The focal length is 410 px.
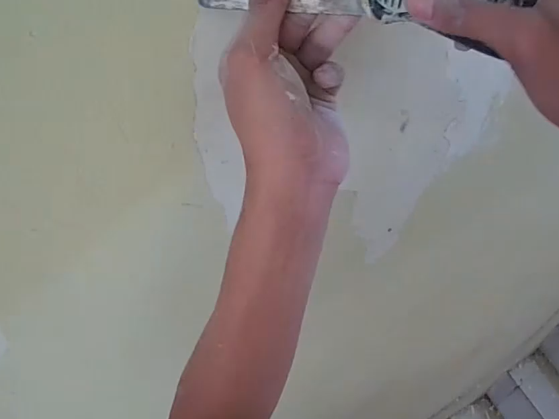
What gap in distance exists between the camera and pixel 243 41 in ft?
0.601

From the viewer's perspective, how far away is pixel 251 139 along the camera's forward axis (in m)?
0.196

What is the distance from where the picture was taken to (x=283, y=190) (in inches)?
7.85

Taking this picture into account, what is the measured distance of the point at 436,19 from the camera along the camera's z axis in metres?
0.157

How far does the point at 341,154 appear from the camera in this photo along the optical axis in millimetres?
214

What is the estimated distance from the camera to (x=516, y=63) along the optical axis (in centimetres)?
13.6

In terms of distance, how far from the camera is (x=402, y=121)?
1.102ft
